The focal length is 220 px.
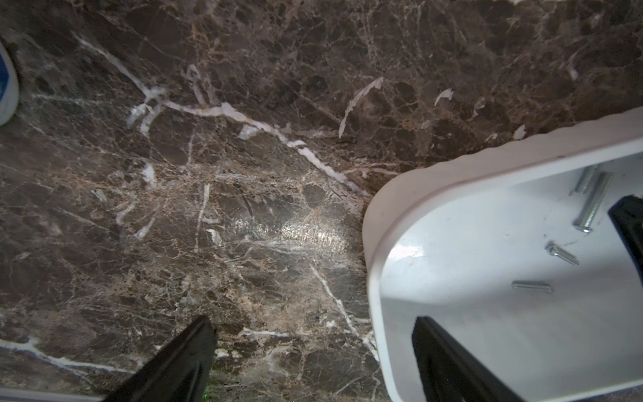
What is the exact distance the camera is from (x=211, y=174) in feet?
0.51

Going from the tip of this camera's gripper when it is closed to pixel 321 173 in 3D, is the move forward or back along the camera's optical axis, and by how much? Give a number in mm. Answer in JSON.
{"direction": "forward", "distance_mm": 62}

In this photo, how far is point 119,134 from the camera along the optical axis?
0.14m

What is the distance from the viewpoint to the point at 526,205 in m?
0.17

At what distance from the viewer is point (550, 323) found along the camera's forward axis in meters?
0.18

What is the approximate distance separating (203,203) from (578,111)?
0.26 meters

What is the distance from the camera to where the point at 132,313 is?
19.4 cm

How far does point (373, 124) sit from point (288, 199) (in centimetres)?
7.5

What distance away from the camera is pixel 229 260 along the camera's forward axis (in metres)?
0.18

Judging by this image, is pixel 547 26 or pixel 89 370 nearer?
pixel 547 26

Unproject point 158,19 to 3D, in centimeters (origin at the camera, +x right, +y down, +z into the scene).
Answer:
(-8.7, -9.4, 12.5)

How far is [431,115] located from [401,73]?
0.03 metres

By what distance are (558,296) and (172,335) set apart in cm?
33.8

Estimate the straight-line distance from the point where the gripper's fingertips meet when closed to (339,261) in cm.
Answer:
9.0

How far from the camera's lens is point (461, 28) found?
13.1 cm

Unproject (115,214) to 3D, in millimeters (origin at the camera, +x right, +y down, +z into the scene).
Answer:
(-144, 9, 163)

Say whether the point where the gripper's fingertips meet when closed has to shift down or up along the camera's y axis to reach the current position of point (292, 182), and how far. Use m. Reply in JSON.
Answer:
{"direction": "up", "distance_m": 0.063}

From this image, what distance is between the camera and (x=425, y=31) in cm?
13.1

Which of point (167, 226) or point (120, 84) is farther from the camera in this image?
point (167, 226)

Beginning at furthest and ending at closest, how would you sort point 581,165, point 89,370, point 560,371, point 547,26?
point 89,370 → point 560,371 → point 547,26 → point 581,165

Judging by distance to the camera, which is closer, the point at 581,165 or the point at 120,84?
the point at 581,165

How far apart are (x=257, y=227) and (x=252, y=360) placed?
0.445 feet

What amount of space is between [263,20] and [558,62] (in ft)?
0.59

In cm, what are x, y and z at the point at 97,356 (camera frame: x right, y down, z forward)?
(-20.3, 13.6, 21.0)

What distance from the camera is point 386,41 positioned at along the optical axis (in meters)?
0.13

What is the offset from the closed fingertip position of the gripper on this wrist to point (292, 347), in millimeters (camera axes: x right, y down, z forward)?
(-21, 80, 119)

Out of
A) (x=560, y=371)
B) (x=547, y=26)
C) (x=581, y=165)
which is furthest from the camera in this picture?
(x=560, y=371)
